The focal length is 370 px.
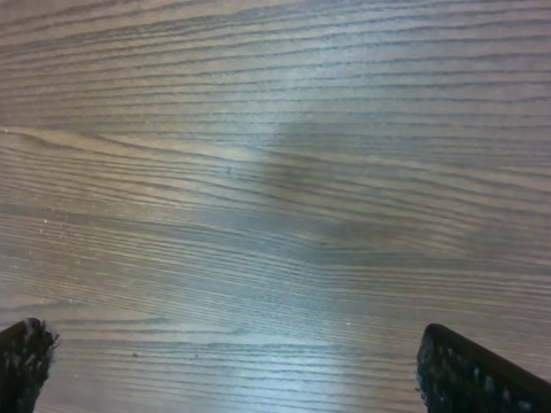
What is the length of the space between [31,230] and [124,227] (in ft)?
0.32

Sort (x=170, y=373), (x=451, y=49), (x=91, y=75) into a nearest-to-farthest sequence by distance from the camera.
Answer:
(x=451, y=49) → (x=91, y=75) → (x=170, y=373)

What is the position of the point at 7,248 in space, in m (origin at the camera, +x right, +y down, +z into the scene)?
(-0.261, 0.041, 0.338)

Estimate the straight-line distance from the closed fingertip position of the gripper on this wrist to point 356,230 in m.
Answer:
0.22

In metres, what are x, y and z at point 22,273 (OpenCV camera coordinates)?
(-0.249, 0.066, 0.342)

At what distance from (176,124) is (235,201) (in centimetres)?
8.0

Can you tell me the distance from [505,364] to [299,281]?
24.7cm

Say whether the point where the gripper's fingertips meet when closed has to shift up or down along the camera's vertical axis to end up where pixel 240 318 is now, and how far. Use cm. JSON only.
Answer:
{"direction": "down", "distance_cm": 6.5}

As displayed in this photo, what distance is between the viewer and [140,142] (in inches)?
11.98

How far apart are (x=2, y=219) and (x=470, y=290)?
0.42 meters

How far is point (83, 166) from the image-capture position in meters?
0.31

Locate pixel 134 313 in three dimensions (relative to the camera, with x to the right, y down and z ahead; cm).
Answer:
(-13.3, 10.1, 34.0)

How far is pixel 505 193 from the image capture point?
28.9cm

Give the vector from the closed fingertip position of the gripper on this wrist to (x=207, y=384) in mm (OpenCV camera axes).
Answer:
(-56, 136, 255)

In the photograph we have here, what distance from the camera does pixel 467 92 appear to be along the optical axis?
0.28 m

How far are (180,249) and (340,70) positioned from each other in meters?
0.20

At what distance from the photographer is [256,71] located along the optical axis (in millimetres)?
285

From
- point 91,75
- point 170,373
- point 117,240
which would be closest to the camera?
point 91,75

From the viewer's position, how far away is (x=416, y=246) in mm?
303

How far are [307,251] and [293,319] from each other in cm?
6.3

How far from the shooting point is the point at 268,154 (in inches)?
11.72

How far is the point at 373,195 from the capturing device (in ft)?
0.98

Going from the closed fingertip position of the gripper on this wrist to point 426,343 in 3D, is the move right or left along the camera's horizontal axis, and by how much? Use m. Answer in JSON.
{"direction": "right", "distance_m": 0.047}

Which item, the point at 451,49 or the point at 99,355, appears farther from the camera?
the point at 99,355

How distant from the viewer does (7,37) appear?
0.29 metres

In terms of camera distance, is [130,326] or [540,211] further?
[130,326]
